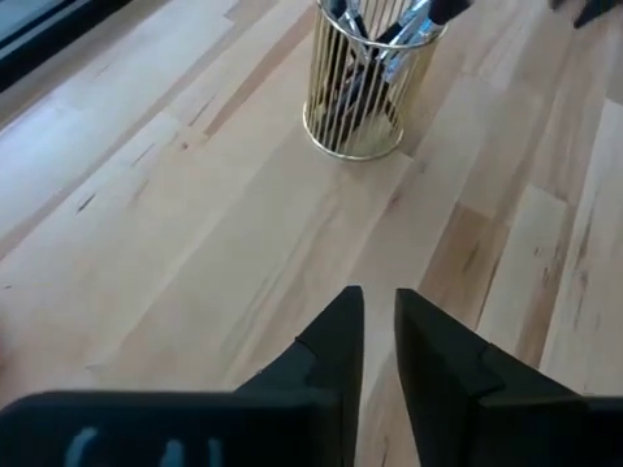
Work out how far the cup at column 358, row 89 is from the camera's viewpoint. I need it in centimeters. Measured from the camera, the cup at column 358, row 89 is 26.5 centimeters away.
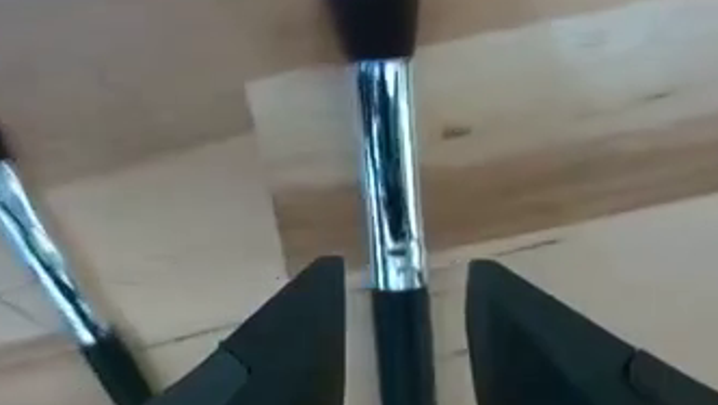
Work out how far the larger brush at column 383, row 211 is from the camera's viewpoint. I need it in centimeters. Measured from the camera, the larger brush at column 383, row 211 is 14.1 centimeters away.
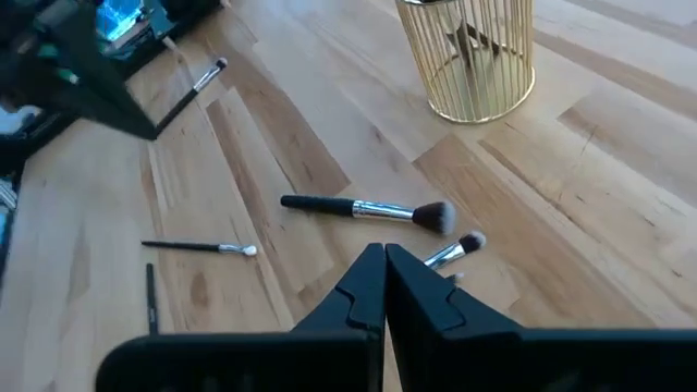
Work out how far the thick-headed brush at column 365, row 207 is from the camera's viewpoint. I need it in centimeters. Measured from the camera, the thick-headed brush at column 365, row 207 is 24.9 centimeters away.
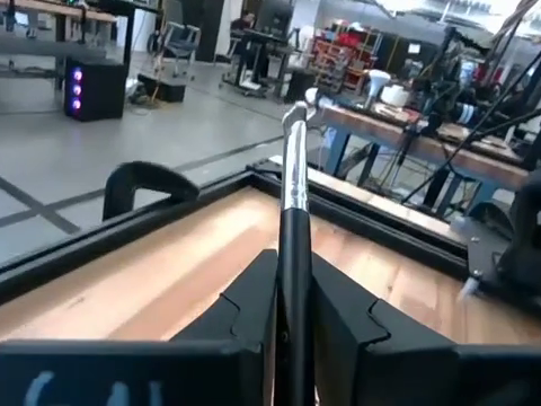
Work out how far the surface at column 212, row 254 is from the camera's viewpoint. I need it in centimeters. Measured from the camera, the surface at column 212, row 254 is 35.3 centimeters away.
